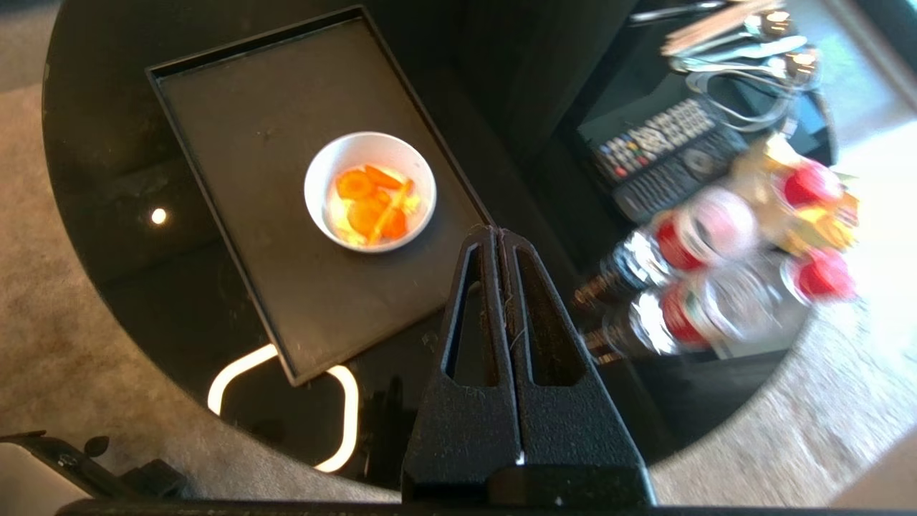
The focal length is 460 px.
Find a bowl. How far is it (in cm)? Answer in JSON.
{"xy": [358, 149], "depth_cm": 46.7}
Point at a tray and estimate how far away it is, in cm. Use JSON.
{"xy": [262, 97], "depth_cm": 49.8}
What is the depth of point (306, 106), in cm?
50.2
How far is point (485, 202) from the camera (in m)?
0.510
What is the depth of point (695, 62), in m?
0.632
